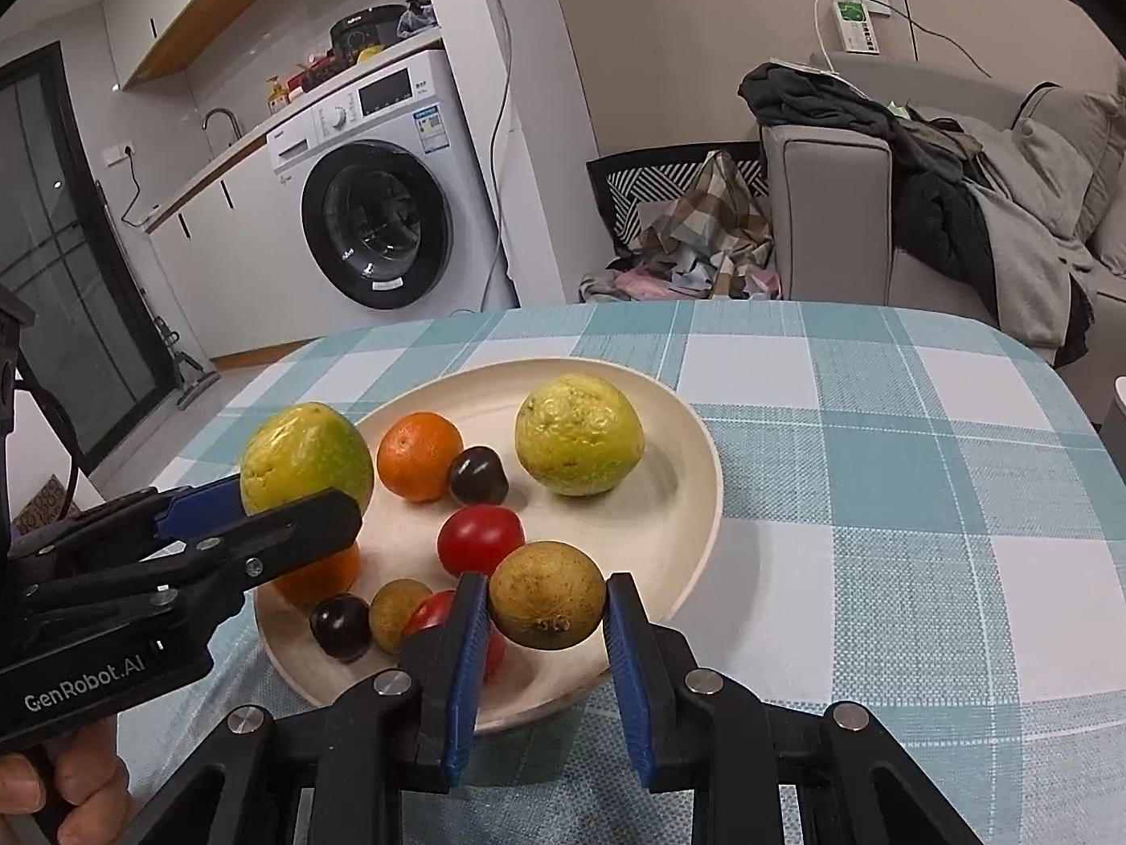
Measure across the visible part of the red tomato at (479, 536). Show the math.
Actual size ~ 3.1 cm
Opposite edges: (445, 568), (509, 509)
Size in pixels = sqrt((509 - 445)**2 + (568 - 509)**2) = 87 px
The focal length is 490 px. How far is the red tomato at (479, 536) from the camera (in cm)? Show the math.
Depth = focal length * actual size / size in pixels = 490 * 3.1 / 87 = 17.5 cm
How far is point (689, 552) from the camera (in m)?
0.164
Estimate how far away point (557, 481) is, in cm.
19.9
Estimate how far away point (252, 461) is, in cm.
14.4
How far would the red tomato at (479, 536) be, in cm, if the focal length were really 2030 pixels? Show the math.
Depth = focal length * actual size / size in pixels = 2030 * 3.1 / 87 = 72.3 cm
